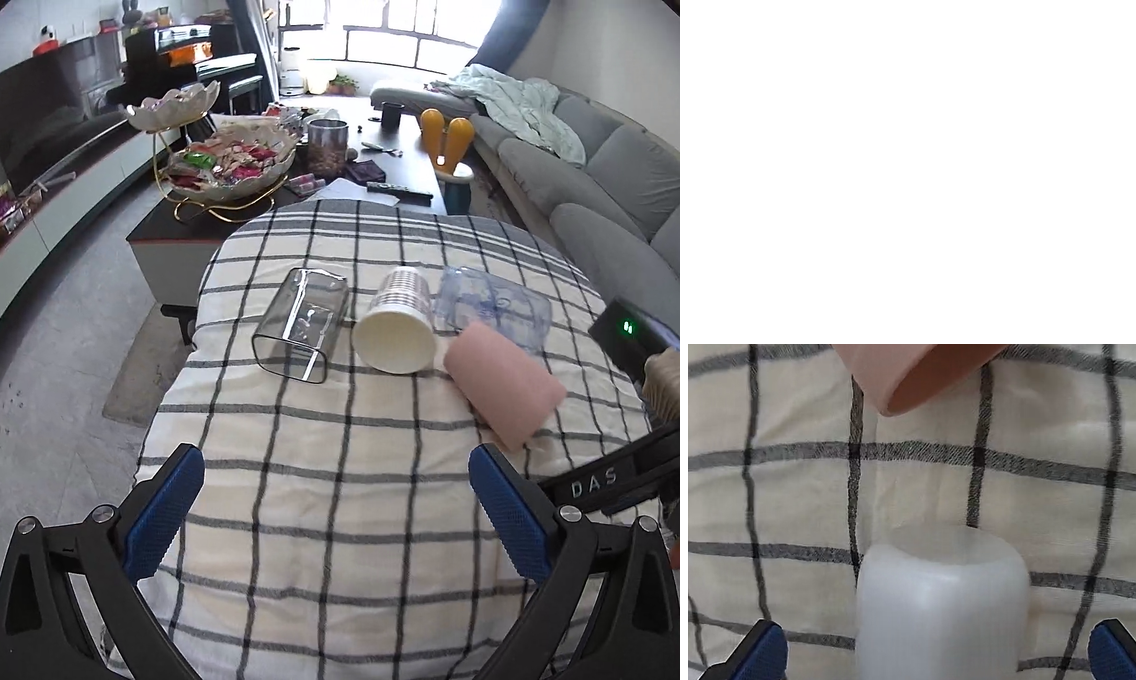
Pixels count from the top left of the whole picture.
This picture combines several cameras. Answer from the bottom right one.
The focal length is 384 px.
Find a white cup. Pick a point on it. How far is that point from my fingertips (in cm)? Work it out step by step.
Where the fingertips would meet: at (939, 622), depth ≈ 12.9 cm
White cup: at (940, 635), depth ≈ 11.6 cm
Ahead = object depth − fingertip depth = 11.6 − 12.9 = -1.3 cm
Right of the fingertips ≈ 0.0 cm
Down from the fingertips ≈ 0.1 cm
Straight-line distance = √(ahead² + right² + down²) = √((-1.3)² + 0.0² + 0.1²) = 1.3 cm
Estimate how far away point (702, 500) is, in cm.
18.1
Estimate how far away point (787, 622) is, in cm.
19.7
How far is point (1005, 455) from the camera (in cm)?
15.7
